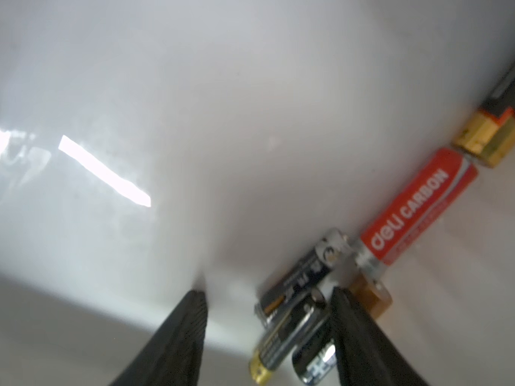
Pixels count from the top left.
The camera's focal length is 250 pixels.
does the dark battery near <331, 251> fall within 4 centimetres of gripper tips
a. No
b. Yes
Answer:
b
